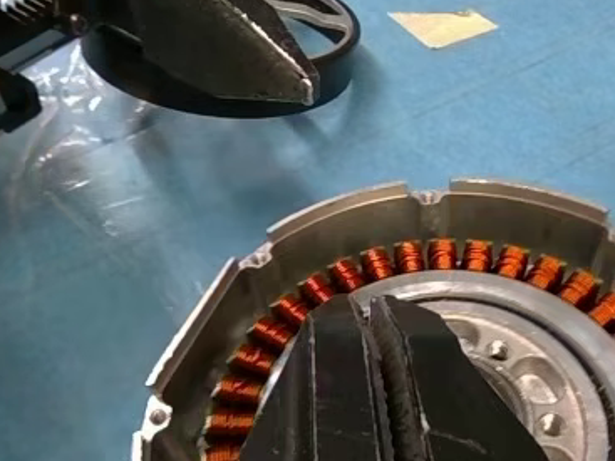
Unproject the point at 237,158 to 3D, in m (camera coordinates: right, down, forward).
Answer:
(-0.020, -0.021, 0.195)

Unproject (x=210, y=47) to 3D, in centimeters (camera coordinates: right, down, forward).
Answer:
(-2.0, -3.8, 14.0)

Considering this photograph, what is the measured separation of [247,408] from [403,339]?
3.8 cm

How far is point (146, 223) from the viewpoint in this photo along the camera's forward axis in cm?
18.0

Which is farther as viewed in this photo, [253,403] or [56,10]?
[56,10]

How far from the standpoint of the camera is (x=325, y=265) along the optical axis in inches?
5.16

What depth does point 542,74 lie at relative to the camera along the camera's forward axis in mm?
209

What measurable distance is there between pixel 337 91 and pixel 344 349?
0.436 feet

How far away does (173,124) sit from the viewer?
0.209 m

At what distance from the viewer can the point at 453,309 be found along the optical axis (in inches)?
4.55

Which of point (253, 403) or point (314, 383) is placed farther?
point (253, 403)

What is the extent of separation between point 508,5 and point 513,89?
5.0cm

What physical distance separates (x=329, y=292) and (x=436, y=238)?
0.025 meters

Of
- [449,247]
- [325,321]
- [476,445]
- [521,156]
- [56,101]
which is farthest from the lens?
[56,101]

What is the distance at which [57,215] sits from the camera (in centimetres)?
18.7

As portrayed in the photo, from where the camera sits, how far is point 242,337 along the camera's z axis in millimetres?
122

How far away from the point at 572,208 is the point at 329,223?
0.148 feet

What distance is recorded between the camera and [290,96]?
131 millimetres

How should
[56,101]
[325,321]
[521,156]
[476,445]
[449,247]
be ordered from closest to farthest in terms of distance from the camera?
[476,445], [325,321], [449,247], [521,156], [56,101]

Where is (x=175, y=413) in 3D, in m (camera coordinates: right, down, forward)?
(-0.022, 0.031, 0.109)

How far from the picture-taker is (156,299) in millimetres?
162

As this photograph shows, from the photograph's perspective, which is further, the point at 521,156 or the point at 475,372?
the point at 521,156

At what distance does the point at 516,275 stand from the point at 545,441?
0.111ft
